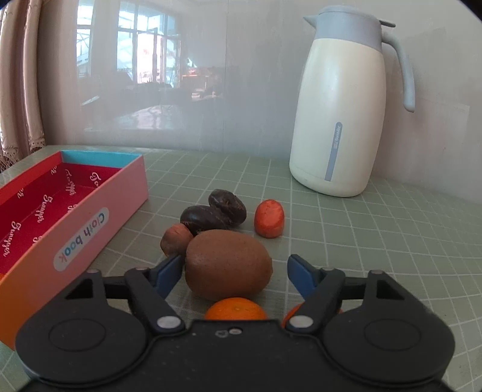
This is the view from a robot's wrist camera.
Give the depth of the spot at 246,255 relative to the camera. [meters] 0.139 m, roughly.
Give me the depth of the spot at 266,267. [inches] The spot at 266,267 sits about 5.6 in away.
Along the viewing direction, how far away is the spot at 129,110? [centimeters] 43.2 cm.
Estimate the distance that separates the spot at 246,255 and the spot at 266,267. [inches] Just about 0.7 in.
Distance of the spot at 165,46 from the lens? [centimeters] It's about 34.4 cm away.
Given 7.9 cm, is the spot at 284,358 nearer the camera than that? Yes
